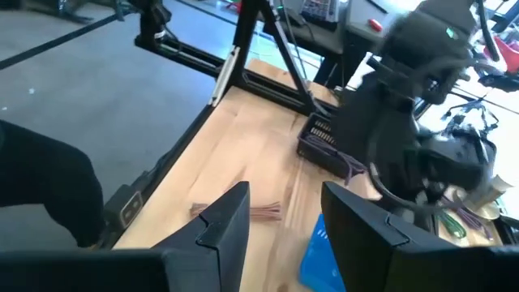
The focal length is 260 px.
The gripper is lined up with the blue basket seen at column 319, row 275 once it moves 68 millimeters to the right and 246 millimeters down.
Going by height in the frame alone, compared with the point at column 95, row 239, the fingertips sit higher.
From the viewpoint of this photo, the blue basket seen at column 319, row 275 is 372 millimeters away.
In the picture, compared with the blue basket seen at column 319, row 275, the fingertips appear higher.
